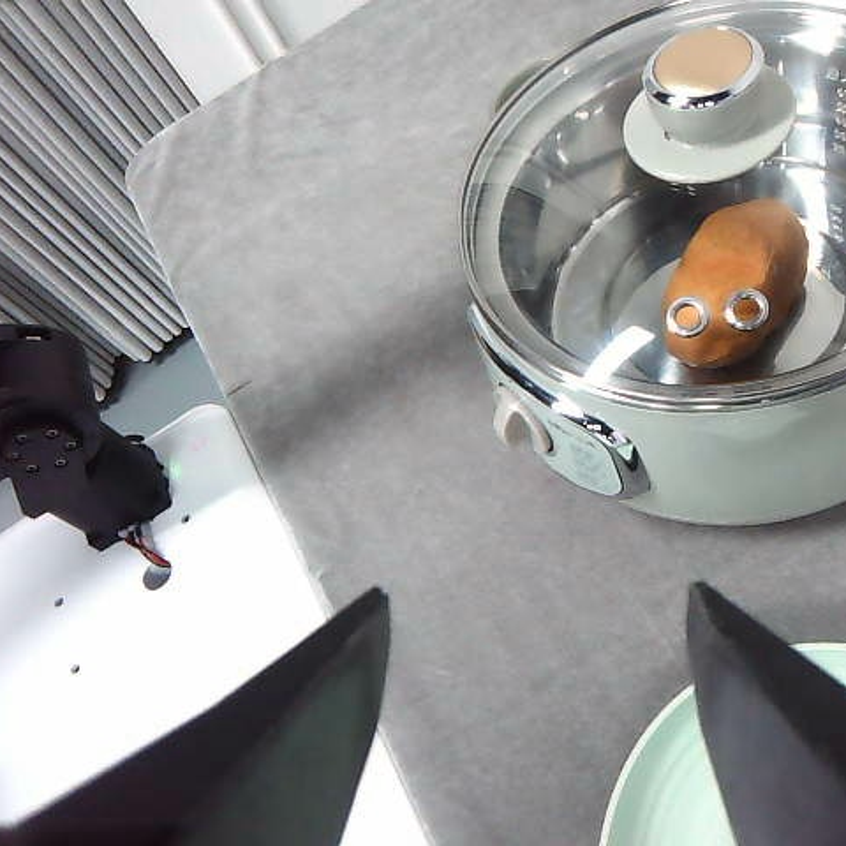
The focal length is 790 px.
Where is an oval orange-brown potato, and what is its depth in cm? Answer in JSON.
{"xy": [749, 245], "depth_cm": 37.5}
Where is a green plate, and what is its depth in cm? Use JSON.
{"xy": [667, 802], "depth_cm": 35.2}
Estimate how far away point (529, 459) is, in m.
0.466
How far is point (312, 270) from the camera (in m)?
0.590
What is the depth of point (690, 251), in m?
0.385
